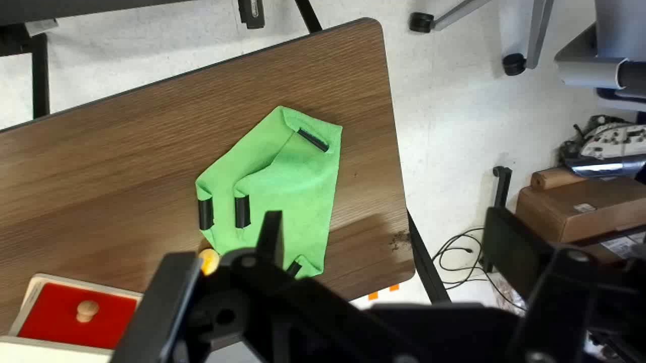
The nearer to the camera, of the surface at (81, 27) and the surface at (17, 26), is the surface at (17, 26).
When the surface at (565, 56) and the surface at (92, 331) are compared by distance to the camera, the closer is the surface at (92, 331).
Seen from the camera, the surface at (318, 59) lies at a depth of 43.0 centimeters.
From where the picture was taken, the surface at (69, 126) is about 40.9 centimeters away.
From the surface at (69, 126) to the surface at (318, 59) it is 28.7 centimeters.
